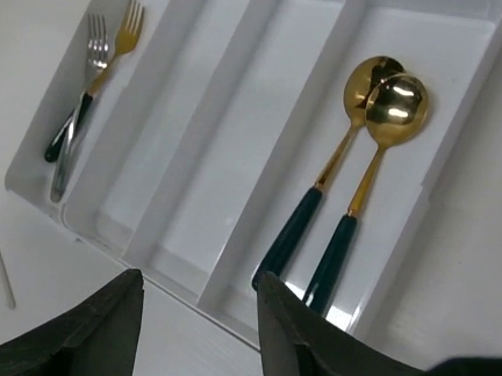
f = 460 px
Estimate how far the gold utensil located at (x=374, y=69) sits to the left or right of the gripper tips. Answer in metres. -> Best guess: 0.113 m right.
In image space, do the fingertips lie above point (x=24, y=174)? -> No.
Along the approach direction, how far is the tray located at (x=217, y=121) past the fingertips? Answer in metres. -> Approximately 0.234 m.
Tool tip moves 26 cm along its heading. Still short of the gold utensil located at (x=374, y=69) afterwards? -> No.
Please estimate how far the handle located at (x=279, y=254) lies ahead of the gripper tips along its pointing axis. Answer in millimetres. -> Something like 107 mm.
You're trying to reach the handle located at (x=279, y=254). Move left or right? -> Right, as far as I can tell.
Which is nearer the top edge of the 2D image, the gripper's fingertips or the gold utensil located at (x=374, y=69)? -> The gold utensil located at (x=374, y=69) is nearer the top of the 2D image than the gripper's fingertips.
